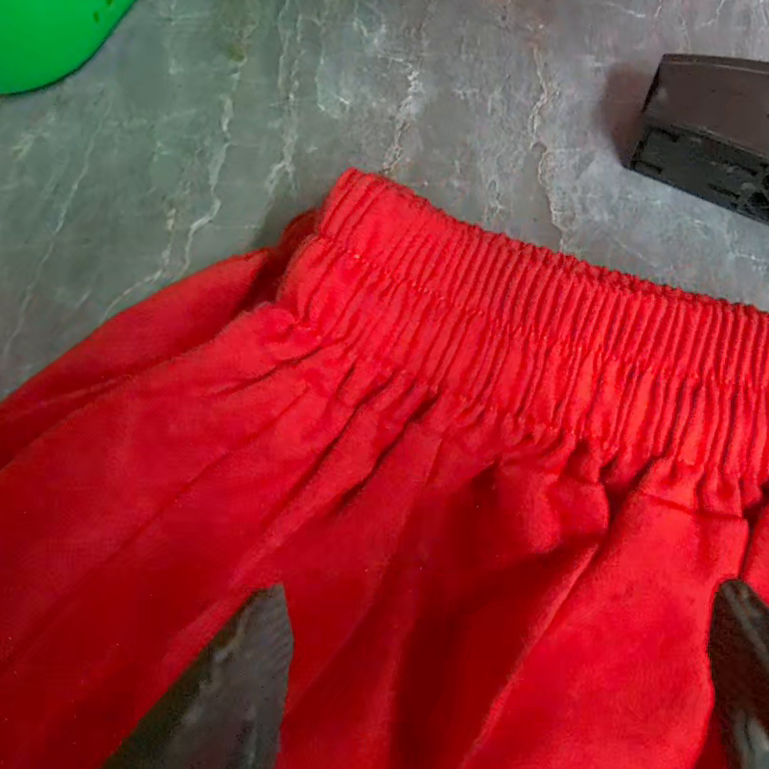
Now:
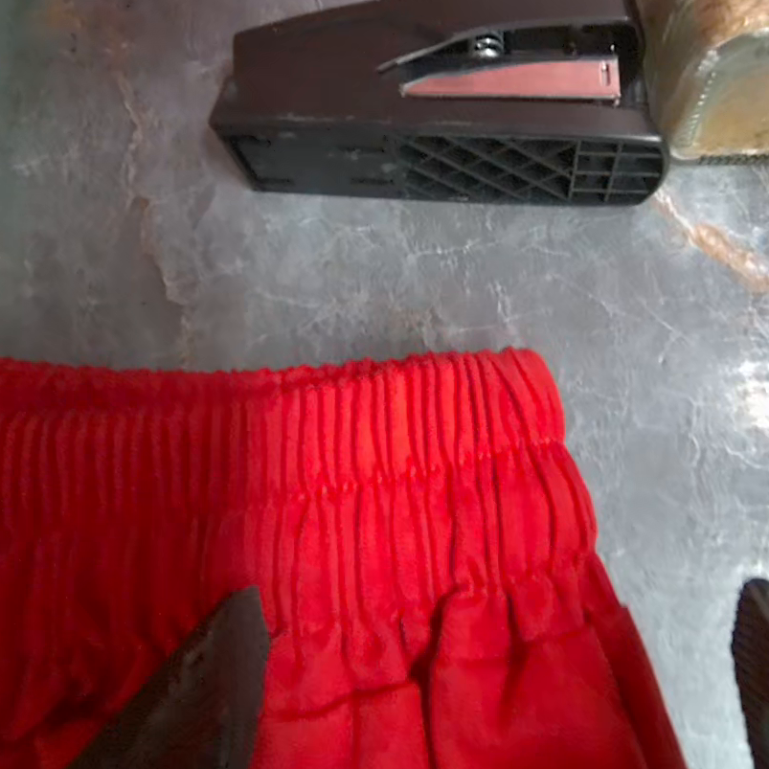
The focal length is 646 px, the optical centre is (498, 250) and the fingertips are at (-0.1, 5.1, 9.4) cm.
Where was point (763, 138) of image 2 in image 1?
out of view
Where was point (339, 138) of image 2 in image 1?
[731, 154]
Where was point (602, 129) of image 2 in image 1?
out of view
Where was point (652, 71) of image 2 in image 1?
out of view
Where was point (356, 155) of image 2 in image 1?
[732, 169]
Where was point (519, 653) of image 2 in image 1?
out of view
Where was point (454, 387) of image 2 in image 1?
out of view
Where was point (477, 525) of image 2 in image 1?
out of view
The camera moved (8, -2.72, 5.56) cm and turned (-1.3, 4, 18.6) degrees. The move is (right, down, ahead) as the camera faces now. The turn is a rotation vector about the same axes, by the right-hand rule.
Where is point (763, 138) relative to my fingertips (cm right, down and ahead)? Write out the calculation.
Same point in image 1: out of view, so can't triangulate
Depth by eye ≈ 15.6 cm
Right of the camera ≈ 6.4 cm
Down from the camera ≈ -2.5 cm
From the fingertips = (right, down, depth) − fingertips = (6.4, -2.5, 15.6) − (-0.1, 5.1, 9.4) = (6.5, -7.6, 6.2) cm
Is that point where the fingertips would close? no
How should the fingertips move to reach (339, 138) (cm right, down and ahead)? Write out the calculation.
Same point in image 1: (731, 154)
Lens distortion: small
Corrected for the turn = (731, 154) rotated by (1.3, -4, -18.6) degrees = (639, 80)
Shift in x = 639 − 339 = 300 px
Pixels from centre = 639 − 498 = 141 px
Depth = (focal length × move right − pixels from centre × move ahead) / shift = (646 × 8 − 141 × 5.56) / 300 = (5168 − 783.96) / 300 = 4384.04 / 300 = 14.6 cm
Right of the camera = (x − centre x) × depth / focal length = (339 − 498) × 14.6 / 646 = -3.6 cm
Down from the camera = (y − centre y) × depth / focal length = (138 − 250) × 14.6 / 646 = -2.5 cm
From the fingertips = (right, down, depth) − fingertips = (-3.6, -2.5, 14.6) − (-0.1, 5.1, 9.4) = (-3.5, -7.6, 5.2) cm
Is that point where the fingertips would close? no
